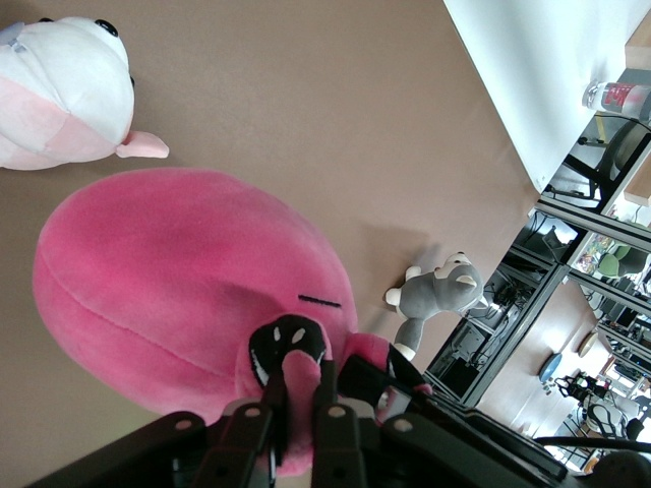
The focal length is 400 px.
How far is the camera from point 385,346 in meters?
0.228

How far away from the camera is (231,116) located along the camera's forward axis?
0.511 m

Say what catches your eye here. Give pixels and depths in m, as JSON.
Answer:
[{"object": "pink toy", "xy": [183, 275], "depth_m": 0.181}]

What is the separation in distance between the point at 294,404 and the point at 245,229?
0.320 ft

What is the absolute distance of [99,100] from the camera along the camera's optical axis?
0.289 metres

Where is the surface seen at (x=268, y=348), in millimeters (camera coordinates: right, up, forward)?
(-23, -38, 150)

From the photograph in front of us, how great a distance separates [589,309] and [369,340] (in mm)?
2438

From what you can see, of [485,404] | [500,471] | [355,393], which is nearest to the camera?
[500,471]

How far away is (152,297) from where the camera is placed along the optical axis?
0.175m

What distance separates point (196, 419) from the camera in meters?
0.114

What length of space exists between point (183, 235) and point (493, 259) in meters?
1.140

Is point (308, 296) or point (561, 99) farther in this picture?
point (561, 99)

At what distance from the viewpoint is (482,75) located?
30.71 inches

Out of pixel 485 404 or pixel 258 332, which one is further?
pixel 485 404

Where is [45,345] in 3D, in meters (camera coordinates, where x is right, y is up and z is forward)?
(-0.354, -0.121, 0.488)

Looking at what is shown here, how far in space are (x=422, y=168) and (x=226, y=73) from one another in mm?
444

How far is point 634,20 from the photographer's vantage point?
1.058 m

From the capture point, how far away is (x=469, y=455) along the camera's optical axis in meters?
0.097
